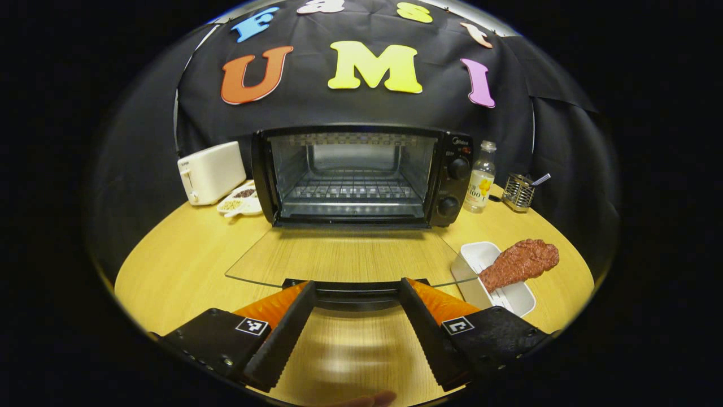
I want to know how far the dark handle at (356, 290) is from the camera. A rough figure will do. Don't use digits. One hundred forty-three millimetres
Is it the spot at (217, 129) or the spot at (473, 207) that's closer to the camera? The spot at (473, 207)
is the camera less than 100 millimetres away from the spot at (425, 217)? Nope
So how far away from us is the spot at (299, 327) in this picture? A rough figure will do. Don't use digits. Eighty-eight millimetres
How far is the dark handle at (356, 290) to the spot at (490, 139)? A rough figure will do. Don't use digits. Eight hundred ten millimetres
